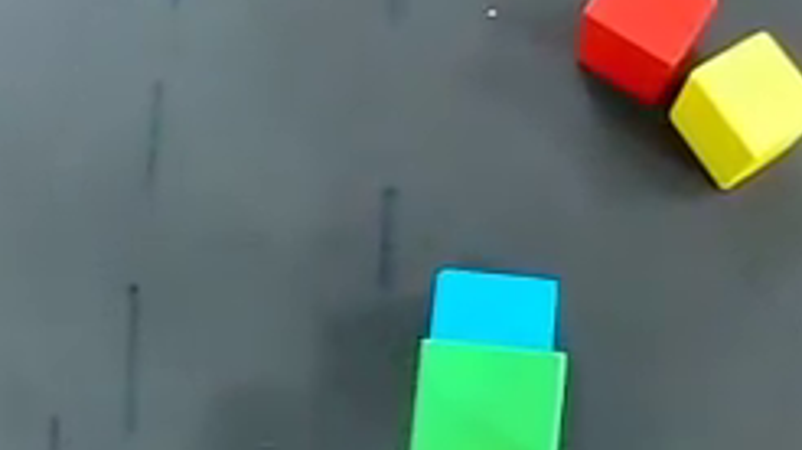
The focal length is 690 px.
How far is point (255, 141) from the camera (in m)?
0.209
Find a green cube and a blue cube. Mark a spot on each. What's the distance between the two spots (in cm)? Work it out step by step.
Green cube: pixel (490, 402), depth: about 13.6 cm
Blue cube: pixel (480, 311), depth: about 16.7 cm
Difference in the image plane: about 1.8 cm
Depth difference = 16.7 - 13.6 = 3.1 cm
Distance = sqrt(difference in the image plane^2 + depth difference^2) = sqrt(1.8^2 + 3.1^2) = 3.6 cm
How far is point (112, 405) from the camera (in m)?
0.197
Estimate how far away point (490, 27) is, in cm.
21.2
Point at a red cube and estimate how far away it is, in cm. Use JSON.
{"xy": [647, 11], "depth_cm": 18.0}
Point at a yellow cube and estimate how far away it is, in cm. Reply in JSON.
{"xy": [751, 102], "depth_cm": 17.4}
